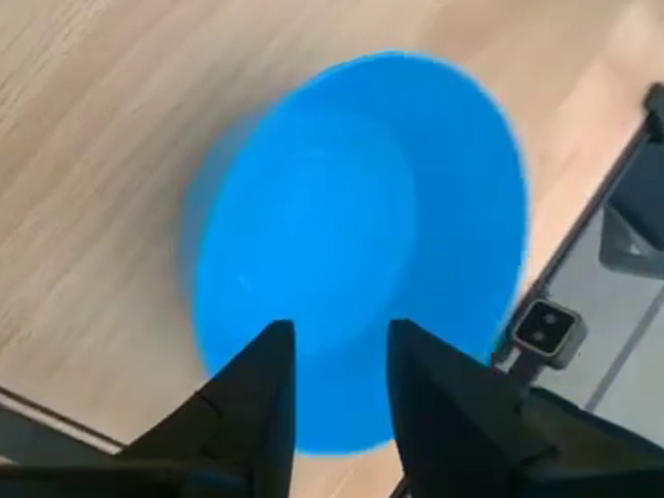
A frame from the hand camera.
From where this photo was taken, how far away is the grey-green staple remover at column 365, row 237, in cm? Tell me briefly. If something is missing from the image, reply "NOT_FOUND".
NOT_FOUND
